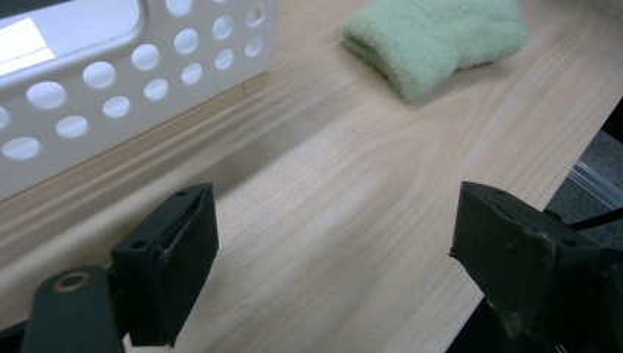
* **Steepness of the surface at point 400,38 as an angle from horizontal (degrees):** 8°
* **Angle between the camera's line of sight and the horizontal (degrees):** 59°
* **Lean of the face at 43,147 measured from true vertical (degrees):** 3°
